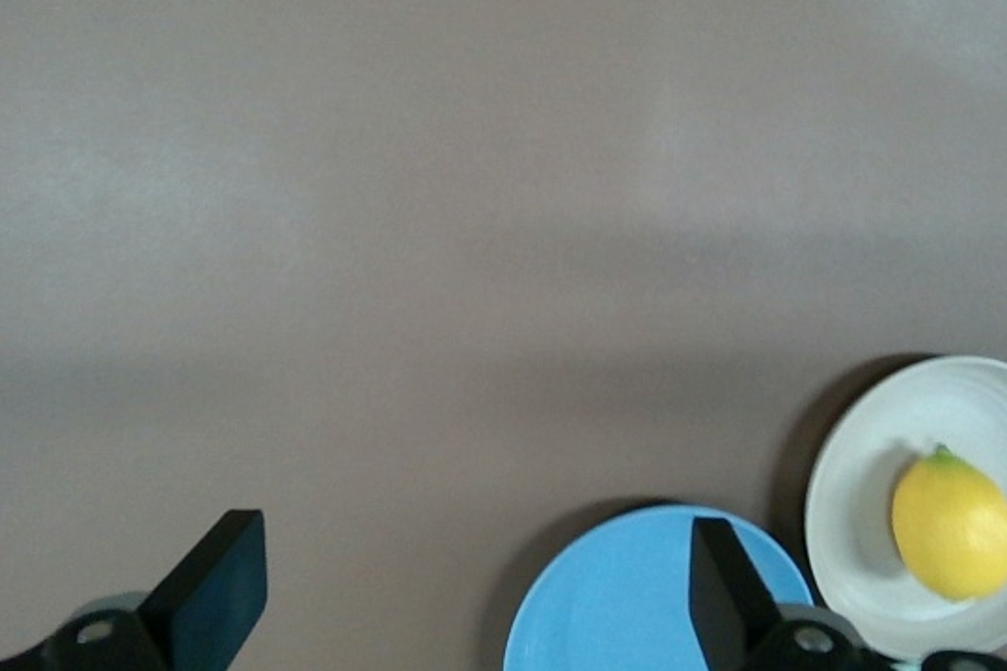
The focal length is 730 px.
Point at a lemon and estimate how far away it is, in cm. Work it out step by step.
Pixel: (951, 513)
Edge pixels: (911, 572), (997, 486)
Size in pixels = √((997 − 911)² + (572 − 486)²) = 122 px
True size ≈ 7.2 cm
Distance = focal length × true size / size in pixels = 730 × 7.2 / 122 = 43.1 cm
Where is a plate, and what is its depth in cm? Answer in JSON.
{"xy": [972, 405], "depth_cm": 46.5}
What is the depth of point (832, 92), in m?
0.445
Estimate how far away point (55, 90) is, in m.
0.382
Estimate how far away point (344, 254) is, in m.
0.410
